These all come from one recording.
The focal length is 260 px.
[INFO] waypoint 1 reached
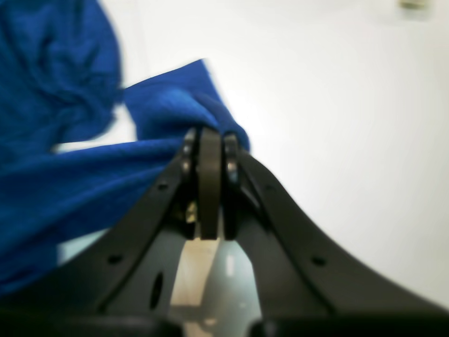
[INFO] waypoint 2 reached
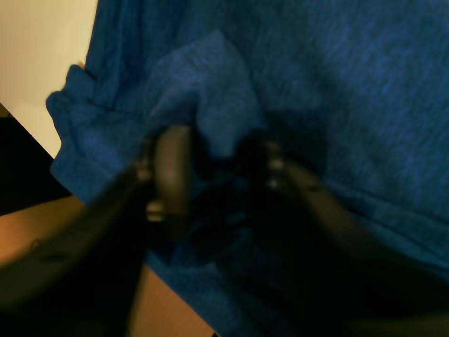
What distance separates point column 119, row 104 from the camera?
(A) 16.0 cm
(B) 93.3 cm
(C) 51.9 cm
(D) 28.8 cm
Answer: A
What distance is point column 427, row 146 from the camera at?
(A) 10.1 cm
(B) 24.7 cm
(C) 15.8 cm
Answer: A
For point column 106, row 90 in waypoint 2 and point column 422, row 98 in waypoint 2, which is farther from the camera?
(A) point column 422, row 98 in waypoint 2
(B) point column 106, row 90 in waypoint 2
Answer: B
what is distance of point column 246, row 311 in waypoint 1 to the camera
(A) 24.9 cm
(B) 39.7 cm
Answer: A
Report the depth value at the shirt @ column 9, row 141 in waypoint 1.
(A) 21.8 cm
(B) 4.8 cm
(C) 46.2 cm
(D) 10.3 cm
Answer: A
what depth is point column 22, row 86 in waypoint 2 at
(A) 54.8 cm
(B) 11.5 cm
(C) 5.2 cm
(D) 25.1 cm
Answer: D
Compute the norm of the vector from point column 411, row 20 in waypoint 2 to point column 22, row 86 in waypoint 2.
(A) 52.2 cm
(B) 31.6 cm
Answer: B
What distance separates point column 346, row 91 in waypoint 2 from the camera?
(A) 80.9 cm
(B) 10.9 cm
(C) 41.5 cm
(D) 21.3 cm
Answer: B
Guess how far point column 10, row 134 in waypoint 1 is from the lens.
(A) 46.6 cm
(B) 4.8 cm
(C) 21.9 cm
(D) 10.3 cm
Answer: C
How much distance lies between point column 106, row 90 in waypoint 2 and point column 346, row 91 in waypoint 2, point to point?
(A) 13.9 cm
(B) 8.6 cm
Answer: A
